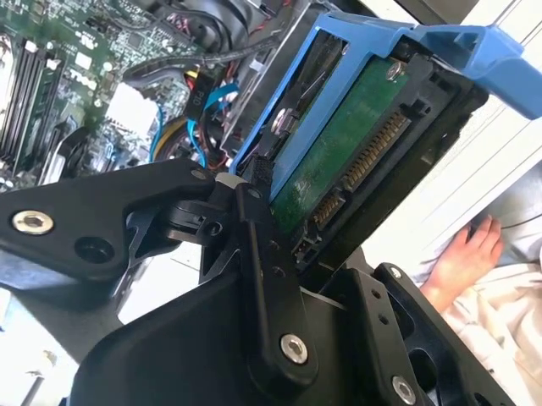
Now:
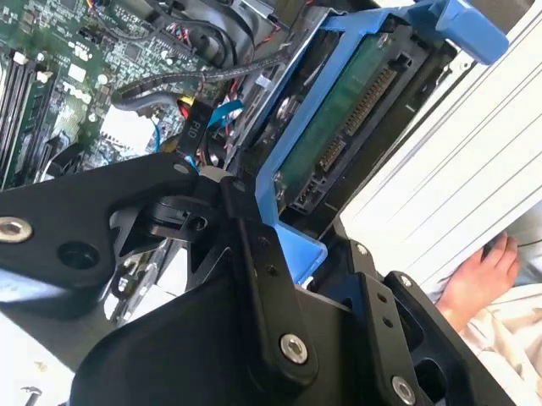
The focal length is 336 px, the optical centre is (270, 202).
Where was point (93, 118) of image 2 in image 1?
[98, 104]
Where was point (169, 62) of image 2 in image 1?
[170, 50]
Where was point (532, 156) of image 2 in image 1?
[507, 137]
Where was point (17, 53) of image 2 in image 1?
[28, 42]
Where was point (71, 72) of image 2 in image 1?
[78, 60]
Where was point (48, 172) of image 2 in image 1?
[59, 153]
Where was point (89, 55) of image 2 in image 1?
[95, 44]
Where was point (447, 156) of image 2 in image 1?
hidden
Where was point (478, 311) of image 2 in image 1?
[464, 290]
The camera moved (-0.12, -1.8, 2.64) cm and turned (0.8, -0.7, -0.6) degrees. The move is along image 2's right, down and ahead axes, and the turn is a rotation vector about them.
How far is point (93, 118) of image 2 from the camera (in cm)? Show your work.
Match in image 1: (98, 104)
Lens distortion: small
Corrected for the turn = (98, 104) rotated by (-0.8, 0.7, 0.6) degrees = (105, 108)
Shift in x = 105 - 93 = 12 px
Pixels from centre = 105 - 270 = -165 px
Depth = (focal length * move right - pixels from centre * move ahead) / shift = (336 * (-0.12) - (-165) * 2.64) / 12 = (-40.32 - (-435.6)) / 12 = 395.28 / 12 = 32.9 cm
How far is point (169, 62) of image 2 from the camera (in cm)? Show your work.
Match in image 1: (170, 50)
Lens distortion: small
Corrected for the turn = (170, 50) rotated by (-0.8, 0.7, 0.6) degrees = (177, 55)
Shift in x = 177 - 169 = 8 px, too small to triangulate
Depth by eye: about 29.9 cm
